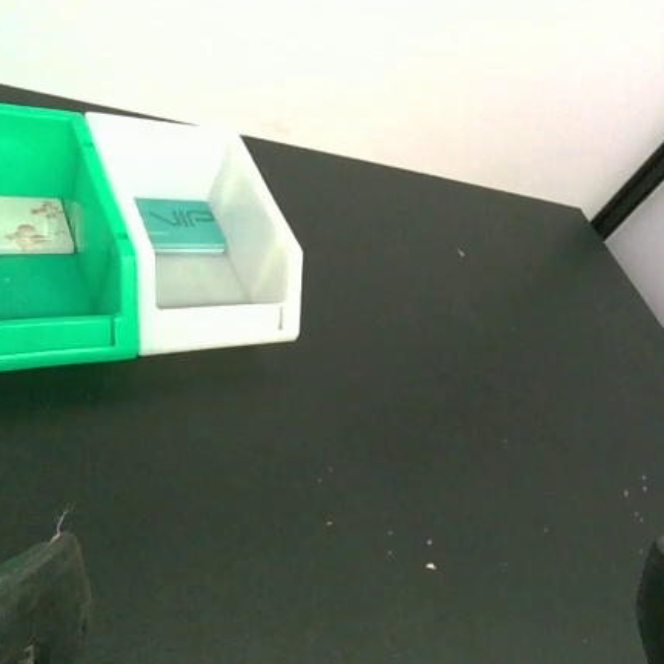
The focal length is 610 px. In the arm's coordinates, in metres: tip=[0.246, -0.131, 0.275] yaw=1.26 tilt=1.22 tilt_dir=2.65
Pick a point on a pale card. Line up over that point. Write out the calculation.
Pale card: at (0, 223)
Going straight down, the gripper lands: below the image
Error right in the image ≈ -0.169 m
Error up in the image ≈ 0.322 m
Image right, in the arm's axes = (cos(yaw), sin(yaw)) = (cos(1.26), sin(1.26)) = (0.306, 0.952)
Image up, in the arm's axes = (-sin(yaw), cos(yaw)) = (-0.952, 0.306)
Move = error right · image right + error up · image up = -0.169 · (0.306, 0.952) + 0.322 · (-0.952, 0.306) = (-0.358, -0.062) m
Goal = tip + move = (0.246, -0.131) + (-0.358, -0.062) = (-0.112, -0.193) m
Length of the move = √((-0.358)² + (-0.062)²) = 0.363 m
Already lined up (within 0.02 m)? 0.363 ≥ 0.02, so no
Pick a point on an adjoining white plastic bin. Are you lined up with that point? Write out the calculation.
Adjoining white plastic bin: at (265, 280)
Going straight down, the gripper lands: below the image
Error right in the image ≈ 0.020 m
Error up in the image ≈ 0.325 m
Image right, in the arm's axes = (cos(yaw), sin(yaw)) = (cos(1.26), sin(1.26)) = (0.306, 0.952)
Image up, in the arm's axes = (-sin(yaw), cos(yaw)) = (-0.952, 0.306)
Move = error right · image right + error up · image up = 0.020 · (0.306, 0.952) + 0.325 · (-0.952, 0.306) = (-0.303, 0.118) m
Goal = tip + move = (0.246, -0.131) + (-0.303, 0.118) = (-0.057, -0.013) m
Length of the move = √((-0.303)² + 0.118²) = 0.325 m
Lined up (within 0.02 m)? 0.325 ≥ 0.02, so no
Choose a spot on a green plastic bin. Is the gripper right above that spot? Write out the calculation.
Green plastic bin: at (99, 326)
Going straight down, the gripper lands: below the image
Error right in the image ≈ -0.078 m
Error up in the image ≈ 0.225 m
Image right, in the arm's axes = (cos(yaw), sin(yaw)) = (cos(1.26), sin(1.26)) = (0.306, 0.952)
Image up, in the arm's axes = (-sin(yaw), cos(yaw)) = (-0.952, 0.306)
Move = error right · image right + error up · image up = -0.078 · (0.306, 0.952) + 0.225 · (-0.952, 0.306) = (-0.238, -0.005) m
Goal = tip + move = (0.246, -0.131) + (-0.238, -0.005) = (0.008, -0.136) m
Length of the move = √((-0.238)² + (-0.005)²) = 0.238 m
Lined up (within 0.02 m)? 0.238 ≥ 0.02, so no
